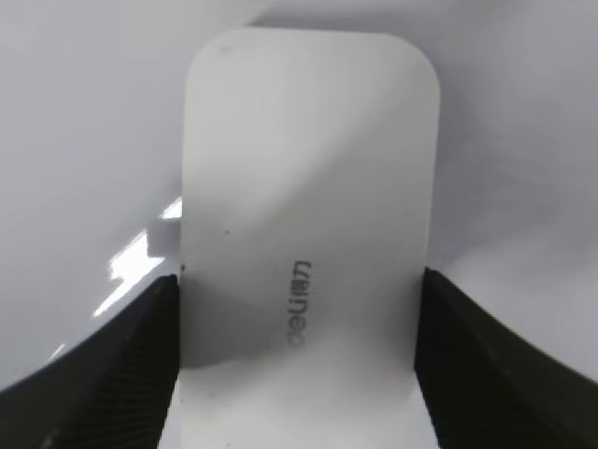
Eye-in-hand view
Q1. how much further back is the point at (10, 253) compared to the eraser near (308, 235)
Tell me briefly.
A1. Roughly 0.05 meters farther from the camera.

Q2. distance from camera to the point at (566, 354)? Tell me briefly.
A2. Roughly 0.17 meters from the viewpoint.

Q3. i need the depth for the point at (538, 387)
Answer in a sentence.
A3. I'd say 0.07 meters.

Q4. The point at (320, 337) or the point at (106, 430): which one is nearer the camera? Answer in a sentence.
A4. Pretty sure it's the point at (106, 430).

